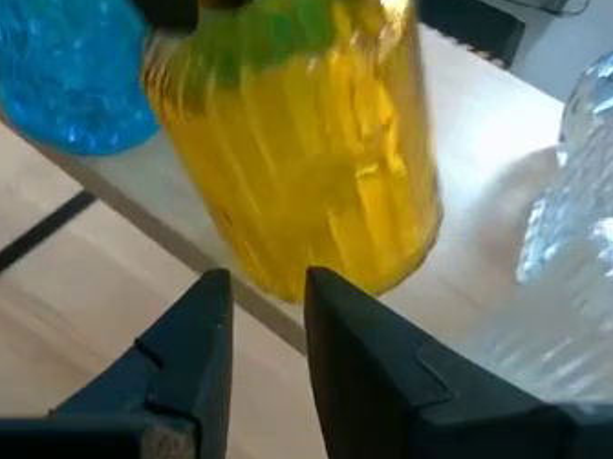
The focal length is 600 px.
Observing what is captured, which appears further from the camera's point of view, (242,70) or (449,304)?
(449,304)

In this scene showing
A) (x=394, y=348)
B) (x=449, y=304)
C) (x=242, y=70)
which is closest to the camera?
(x=394, y=348)

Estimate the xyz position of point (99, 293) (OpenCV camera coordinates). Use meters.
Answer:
(-0.116, 0.036, 0.324)

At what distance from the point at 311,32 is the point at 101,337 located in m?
0.247

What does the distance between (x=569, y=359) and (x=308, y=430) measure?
0.192 meters

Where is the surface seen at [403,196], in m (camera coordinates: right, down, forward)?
(0.022, -0.008, 0.141)

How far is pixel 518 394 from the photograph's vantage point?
6.8 centimetres

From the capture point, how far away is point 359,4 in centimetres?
11.1

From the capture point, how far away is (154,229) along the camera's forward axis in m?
0.190

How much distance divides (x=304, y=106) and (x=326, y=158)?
14 mm

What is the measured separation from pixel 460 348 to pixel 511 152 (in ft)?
0.356

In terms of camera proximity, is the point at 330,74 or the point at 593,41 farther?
the point at 593,41

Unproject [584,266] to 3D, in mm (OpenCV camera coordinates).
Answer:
(61, 8, 145)

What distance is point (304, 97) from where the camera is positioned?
0.369ft

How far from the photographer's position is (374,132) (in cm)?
12.5

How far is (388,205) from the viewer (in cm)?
14.0

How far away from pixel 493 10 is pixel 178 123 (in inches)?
108.16

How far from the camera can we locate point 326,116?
0.383 ft

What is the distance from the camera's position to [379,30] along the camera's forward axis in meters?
0.113

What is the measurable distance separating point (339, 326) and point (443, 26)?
248.6cm

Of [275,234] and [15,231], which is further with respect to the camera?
[15,231]

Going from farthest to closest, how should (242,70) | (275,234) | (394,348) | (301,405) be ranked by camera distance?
(301,405) → (275,234) → (242,70) → (394,348)

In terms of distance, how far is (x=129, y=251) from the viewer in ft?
1.137
